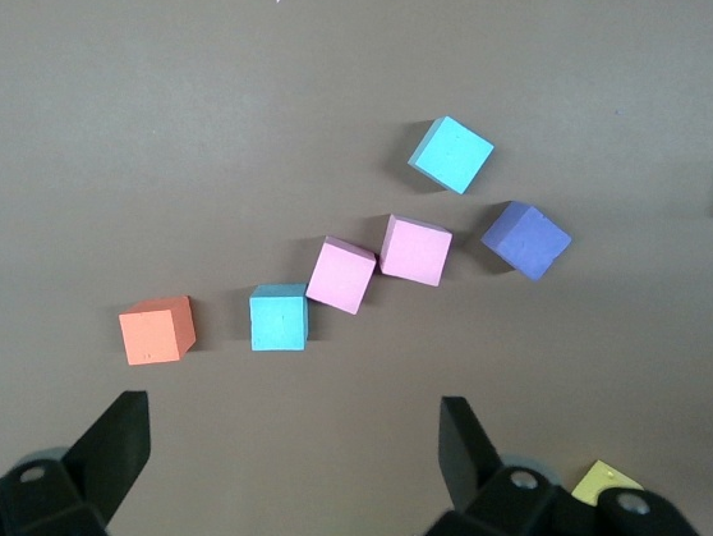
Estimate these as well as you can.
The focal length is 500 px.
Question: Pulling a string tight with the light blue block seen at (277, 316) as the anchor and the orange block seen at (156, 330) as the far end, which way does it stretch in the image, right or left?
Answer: left

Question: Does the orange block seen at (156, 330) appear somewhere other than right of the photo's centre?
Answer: yes

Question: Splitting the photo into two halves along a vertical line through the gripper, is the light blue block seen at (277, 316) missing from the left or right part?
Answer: right

